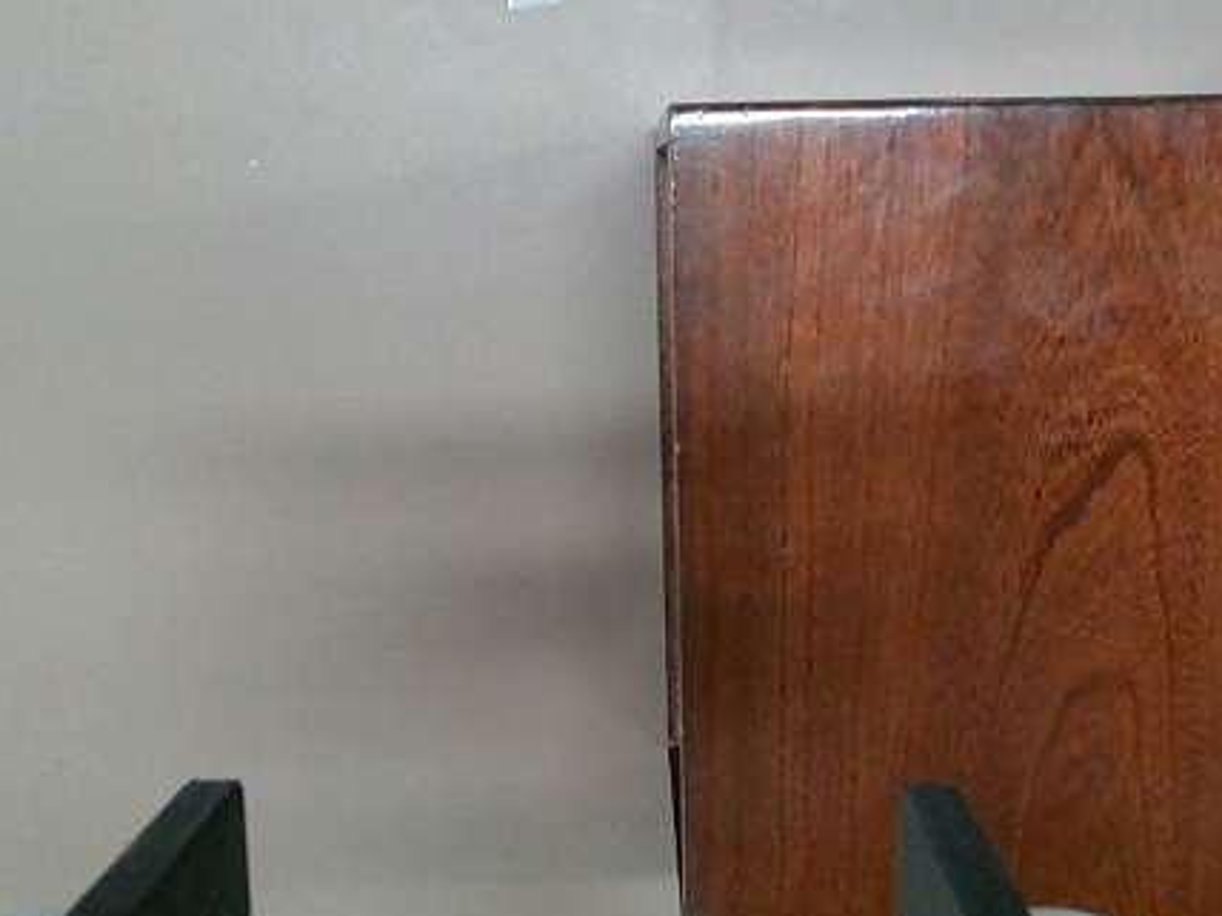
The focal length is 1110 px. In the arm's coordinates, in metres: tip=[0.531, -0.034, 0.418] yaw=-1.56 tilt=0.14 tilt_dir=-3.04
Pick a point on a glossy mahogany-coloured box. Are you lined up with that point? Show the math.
Glossy mahogany-coloured box: at (1043, 380)
Going straight down, the gripper lands at: (612, 339)
Gap right in the picture ~ 0.149 m
Gap up in the picture ~ 0.017 m (measured parallel to the ground, though from here the point appears below the landing spot)
Picture right, in the arm's axes = (cos(yaw), sin(yaw)) = (cos(-1.56), sin(-1.56)) = (0.011, -1.000)
Picture up, in the arm's axes = (-sin(yaw), cos(yaw)) = (1.000, 0.011)
Move = gap right * picture right + gap up * picture up = 0.149 * (0.011, -1.000) + 0.017 * (1.000, 0.011) = (0.019, -0.149) m
New position = tip + move = (0.531, -0.034) + (0.019, -0.149) = (0.550, -0.183) m
Length of the move = sqrt(0.019**2 + (-0.149)**2) = 0.150 m
Lined up (within 0.02 m)? 0.150 >= 0.02, so no
